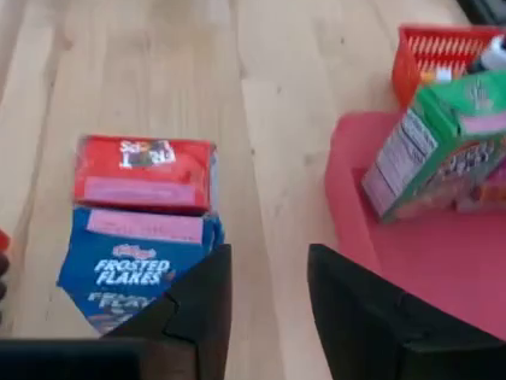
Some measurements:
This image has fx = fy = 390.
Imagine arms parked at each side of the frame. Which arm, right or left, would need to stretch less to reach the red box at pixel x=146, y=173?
left

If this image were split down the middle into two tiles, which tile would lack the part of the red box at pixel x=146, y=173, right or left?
right

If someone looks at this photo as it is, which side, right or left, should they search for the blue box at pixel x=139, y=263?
left

